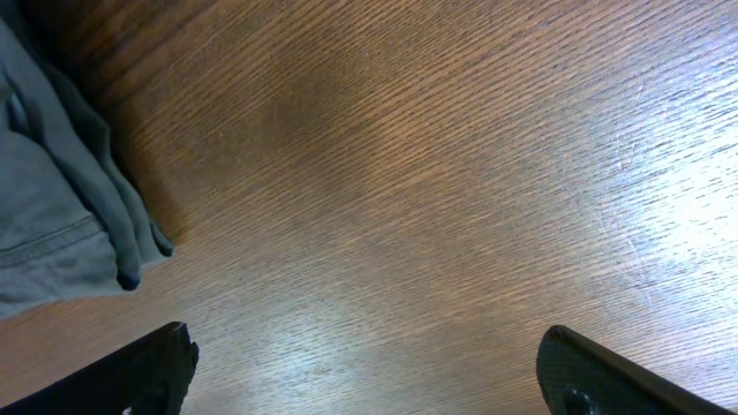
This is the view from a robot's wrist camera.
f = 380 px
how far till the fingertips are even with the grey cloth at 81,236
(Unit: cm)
10.1 centimeters from the fingertips.
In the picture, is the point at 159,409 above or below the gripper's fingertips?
The point at 159,409 appears below the gripper's fingertips in the picture.
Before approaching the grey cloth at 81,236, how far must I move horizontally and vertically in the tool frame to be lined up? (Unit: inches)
You'd move 6.0 inches left and 1.0 inches down.
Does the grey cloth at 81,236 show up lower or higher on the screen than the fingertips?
In the photo, the grey cloth at 81,236 appears higher than the fingertips.
